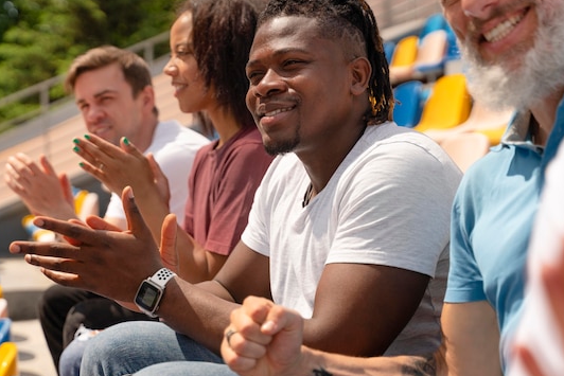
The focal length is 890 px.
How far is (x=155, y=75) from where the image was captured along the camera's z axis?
1111cm

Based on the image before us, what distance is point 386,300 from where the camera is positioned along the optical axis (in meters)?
1.64

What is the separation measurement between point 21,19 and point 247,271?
738 inches

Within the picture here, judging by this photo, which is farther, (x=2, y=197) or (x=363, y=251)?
(x=2, y=197)

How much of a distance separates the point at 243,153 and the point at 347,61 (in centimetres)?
76

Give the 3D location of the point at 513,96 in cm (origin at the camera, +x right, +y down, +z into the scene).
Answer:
(37, -15, 144)

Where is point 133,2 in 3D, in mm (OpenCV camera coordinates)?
(-2894, -3605, 17254)

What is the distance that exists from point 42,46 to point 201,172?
601 inches

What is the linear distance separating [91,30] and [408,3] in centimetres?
806

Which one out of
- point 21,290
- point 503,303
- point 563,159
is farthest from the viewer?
point 21,290

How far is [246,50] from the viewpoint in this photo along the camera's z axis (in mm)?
2886

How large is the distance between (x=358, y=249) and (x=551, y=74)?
1.58 feet

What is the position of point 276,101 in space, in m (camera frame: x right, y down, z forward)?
(-0.01, -0.19, 1.98)

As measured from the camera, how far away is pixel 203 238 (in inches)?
109

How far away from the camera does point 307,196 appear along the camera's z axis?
201cm

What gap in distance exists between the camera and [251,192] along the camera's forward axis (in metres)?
2.57

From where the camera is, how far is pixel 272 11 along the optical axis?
2.05 m

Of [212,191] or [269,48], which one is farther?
[212,191]

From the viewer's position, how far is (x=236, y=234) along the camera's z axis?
2.52 metres

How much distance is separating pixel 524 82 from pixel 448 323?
0.46m

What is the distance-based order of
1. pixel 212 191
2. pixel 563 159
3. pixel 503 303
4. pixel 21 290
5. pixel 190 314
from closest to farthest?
pixel 563 159 → pixel 503 303 → pixel 190 314 → pixel 212 191 → pixel 21 290

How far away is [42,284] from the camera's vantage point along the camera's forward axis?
5718 millimetres

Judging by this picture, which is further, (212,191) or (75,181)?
(75,181)
